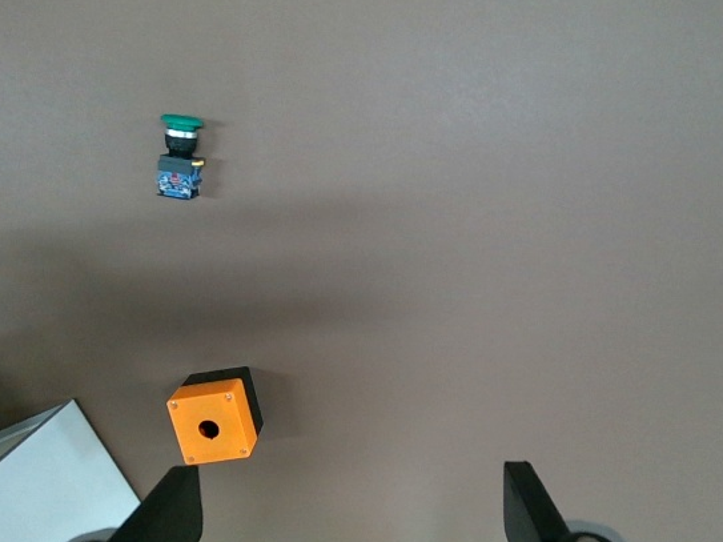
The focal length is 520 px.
the surface at (440, 89) to the surface at (69, 140) straight line:
377 mm
pixel of the green-capped button:
(180, 156)
point-to-point distance the surface at (394, 219)–the surface at (97, 436):
438 mm
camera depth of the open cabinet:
not in frame
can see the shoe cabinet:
nope
